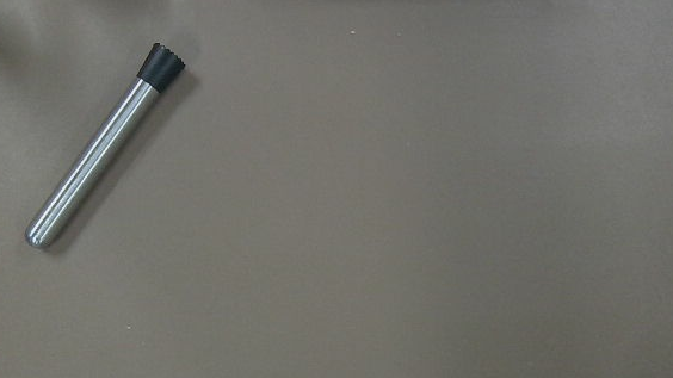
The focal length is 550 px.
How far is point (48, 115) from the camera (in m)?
0.51
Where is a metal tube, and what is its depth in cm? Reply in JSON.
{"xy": [99, 161], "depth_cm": 48.8}
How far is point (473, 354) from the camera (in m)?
0.47
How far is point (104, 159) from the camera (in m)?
0.49
